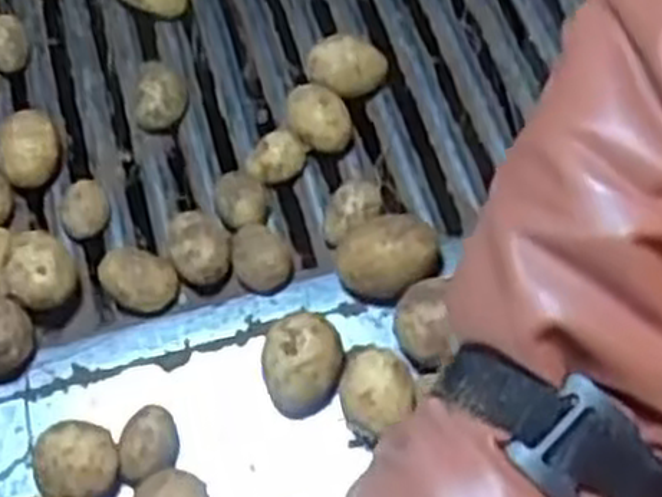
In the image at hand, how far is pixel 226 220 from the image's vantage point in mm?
639

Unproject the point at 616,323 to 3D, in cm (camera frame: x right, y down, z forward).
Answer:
(8.7, 2.3, 32.7)

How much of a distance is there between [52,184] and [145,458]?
20.0 centimetres

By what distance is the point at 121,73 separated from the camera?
725mm

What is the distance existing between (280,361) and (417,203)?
0.457 ft

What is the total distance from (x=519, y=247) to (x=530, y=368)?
0.04 meters

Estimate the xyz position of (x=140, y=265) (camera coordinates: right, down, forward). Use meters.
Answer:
(-0.113, 0.010, 0.621)

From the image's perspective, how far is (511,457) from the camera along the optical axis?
0.33m

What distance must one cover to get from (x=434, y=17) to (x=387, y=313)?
0.25 m

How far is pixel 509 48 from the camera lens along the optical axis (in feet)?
2.38

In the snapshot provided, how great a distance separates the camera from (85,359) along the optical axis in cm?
60.1

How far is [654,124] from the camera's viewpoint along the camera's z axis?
0.33 m

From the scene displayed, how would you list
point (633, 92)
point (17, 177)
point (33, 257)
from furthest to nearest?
point (17, 177)
point (33, 257)
point (633, 92)

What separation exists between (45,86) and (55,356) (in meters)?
0.23

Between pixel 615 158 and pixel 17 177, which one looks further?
pixel 17 177

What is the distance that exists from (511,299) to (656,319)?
0.04m

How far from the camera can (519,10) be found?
2.406 feet

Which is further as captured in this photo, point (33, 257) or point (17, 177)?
point (17, 177)

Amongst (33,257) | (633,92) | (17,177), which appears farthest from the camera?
(17,177)

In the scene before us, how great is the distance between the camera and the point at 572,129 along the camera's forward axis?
334 mm

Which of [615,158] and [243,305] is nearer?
[615,158]

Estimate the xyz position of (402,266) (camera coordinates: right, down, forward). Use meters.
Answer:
(0.040, 0.010, 0.589)

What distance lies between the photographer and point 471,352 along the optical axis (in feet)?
1.17
